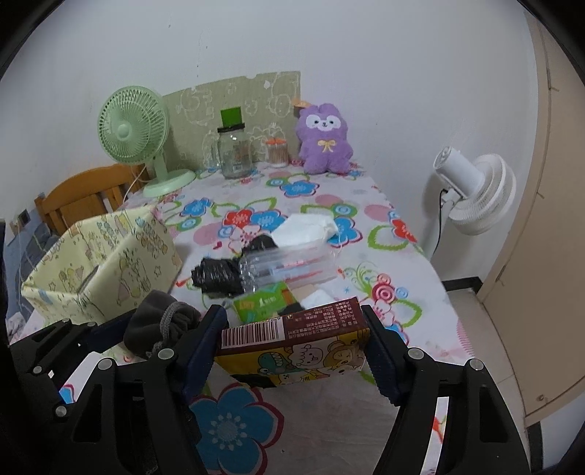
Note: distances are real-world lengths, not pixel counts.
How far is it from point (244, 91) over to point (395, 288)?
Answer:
~63.5 cm
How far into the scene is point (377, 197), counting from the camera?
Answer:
~42.2 cm
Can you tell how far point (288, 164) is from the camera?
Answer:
~60.9 cm
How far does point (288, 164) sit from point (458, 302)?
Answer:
~117.8 cm
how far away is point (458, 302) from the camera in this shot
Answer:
~100.5 cm
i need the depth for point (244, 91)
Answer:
~52.4 cm
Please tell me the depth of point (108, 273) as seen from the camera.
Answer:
~15.0 cm
